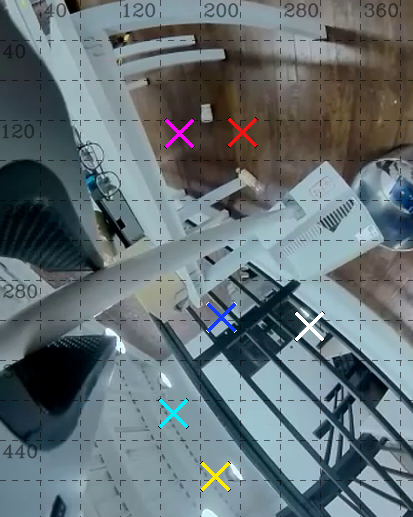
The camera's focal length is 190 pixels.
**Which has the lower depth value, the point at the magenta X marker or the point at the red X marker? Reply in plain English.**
That's the point at the red X marker.

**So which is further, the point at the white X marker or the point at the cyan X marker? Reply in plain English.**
My answer is the point at the white X marker.

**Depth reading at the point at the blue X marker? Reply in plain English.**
Somewhere near 6.72 metres.

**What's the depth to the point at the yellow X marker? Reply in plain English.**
The point at the yellow X marker sits about 2.83 metres away.

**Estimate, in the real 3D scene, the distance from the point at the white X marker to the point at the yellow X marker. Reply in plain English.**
Around 5.42 metres, point to point.

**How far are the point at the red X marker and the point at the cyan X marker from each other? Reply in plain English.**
The distance is about 6.28 metres.

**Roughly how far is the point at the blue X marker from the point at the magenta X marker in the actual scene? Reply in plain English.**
Around 6.13 metres, point to point.

